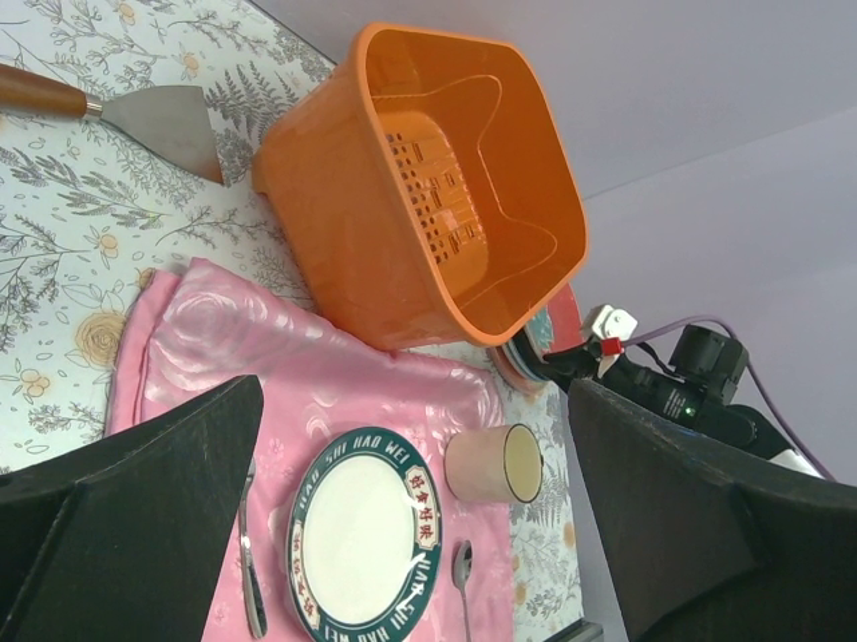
- the teal plate at x=364, y=524 left or right of hand: left
- fingertip plane to the teal plate at x=364, y=524 (mm): 90
